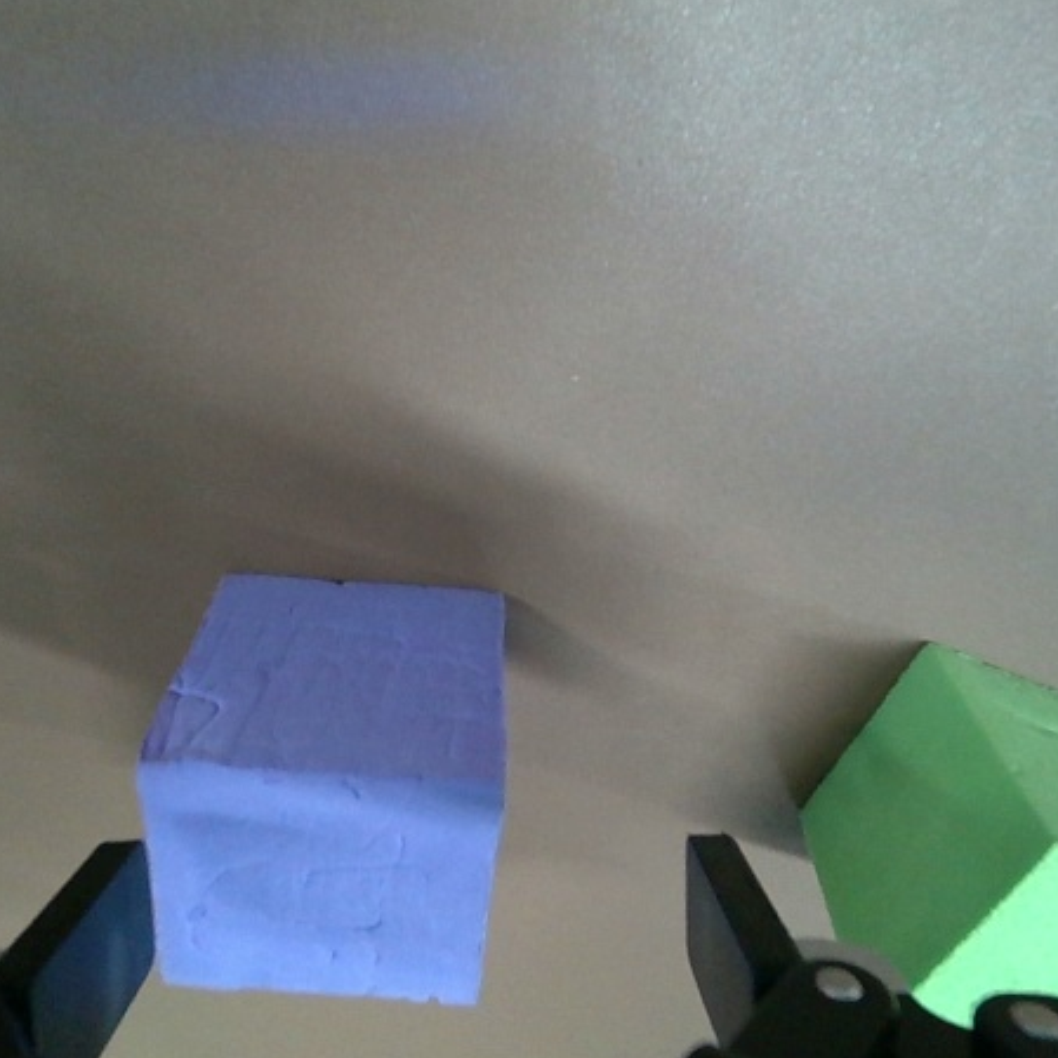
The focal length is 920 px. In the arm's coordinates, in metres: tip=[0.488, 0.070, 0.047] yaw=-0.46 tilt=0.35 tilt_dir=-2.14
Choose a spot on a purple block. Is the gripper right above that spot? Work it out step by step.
Purple block: pixel (321, 774)
Going straight down, the gripper lands at: (421, 849)
Offset right in the image ≈ -0.015 m
Offset up in the image ≈ 0.024 m
Image right, in the arm's axes = (cos(yaw), sin(yaw)) = (cos(-0.46), sin(-0.46)) = (0.896, -0.444)
Image up, in the arm's axes = (-sin(yaw), cos(yaw)) = (0.444, 0.896)
Move = offset right × image right + offset up × image up = -0.015 × (0.896, -0.444) + 0.024 × (0.444, 0.896) = (-0.003, 0.028) m
New position = tip + move = (0.488, 0.070) + (-0.003, 0.028) = (0.485, 0.098) m
Length of the move = √((-0.003)² + 0.028²) = 0.028 m
Lined up (within 0.02 m)? 0.028 ≥ 0.02, so no
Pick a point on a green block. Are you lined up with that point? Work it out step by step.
Green block: pixel (1007, 837)
Going straight down, the gripper lands at: (421, 849)
Offset right in the image ≈ 0.105 m
Offset up in the image ≈ 0.003 m
Image right, in the arm's axes = (cos(yaw), sin(yaw)) = (cos(-0.46), sin(-0.46)) = (0.896, -0.444)
Image up, in the arm's axes = (-sin(yaw), cos(yaw)) = (0.444, 0.896)
Move = offset right × image right + offset up × image up = 0.105 × (0.896, -0.444) + 0.003 × (0.444, 0.896) = (0.095, -0.044) m
New position = tip + move = (0.488, 0.070) + (0.095, -0.044) = (0.583, 0.026) m
Length of the move = √(0.095² + (-0.044)²) = 0.105 m
Lined up (within 0.02 m)? 0.105 ≥ 0.02, so no
